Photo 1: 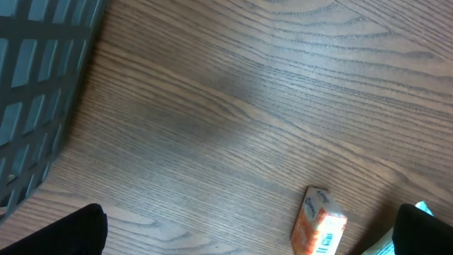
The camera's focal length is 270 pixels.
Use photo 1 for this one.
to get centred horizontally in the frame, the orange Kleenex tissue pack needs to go left.
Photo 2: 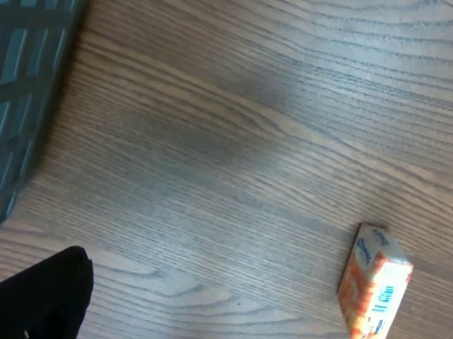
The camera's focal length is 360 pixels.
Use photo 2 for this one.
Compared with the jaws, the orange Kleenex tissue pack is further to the right in the image.
